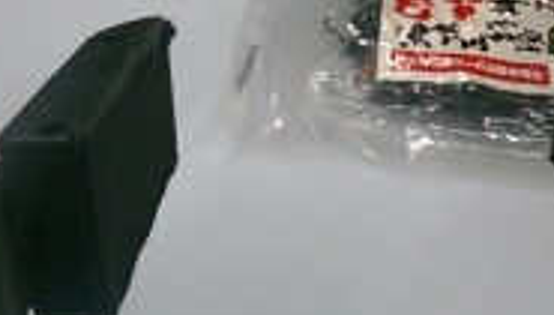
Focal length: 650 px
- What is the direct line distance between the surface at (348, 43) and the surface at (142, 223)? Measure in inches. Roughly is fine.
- Close to 10 in.
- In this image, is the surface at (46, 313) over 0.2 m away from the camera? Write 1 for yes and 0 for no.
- 0
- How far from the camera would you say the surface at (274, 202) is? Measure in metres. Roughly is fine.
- Looks like 0.30 m.
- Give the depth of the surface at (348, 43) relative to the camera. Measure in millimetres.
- 333 mm.
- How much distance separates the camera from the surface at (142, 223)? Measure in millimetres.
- The depth is 95 mm.
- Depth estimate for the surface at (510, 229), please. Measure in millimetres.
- Around 286 mm.
